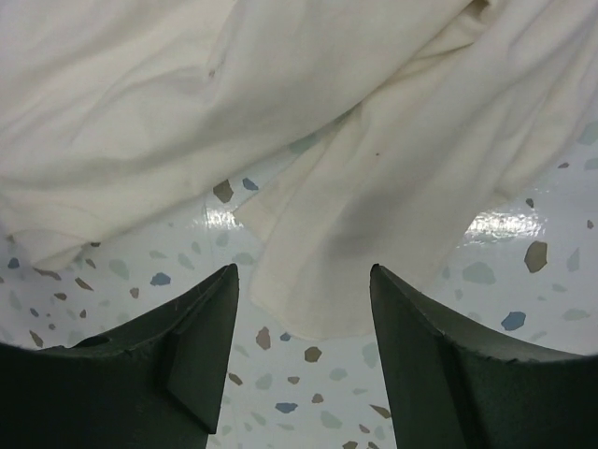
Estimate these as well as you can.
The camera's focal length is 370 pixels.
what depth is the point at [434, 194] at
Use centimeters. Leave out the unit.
22
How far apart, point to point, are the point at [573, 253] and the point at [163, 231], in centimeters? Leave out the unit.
27
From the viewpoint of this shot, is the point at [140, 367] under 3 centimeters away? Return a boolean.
False
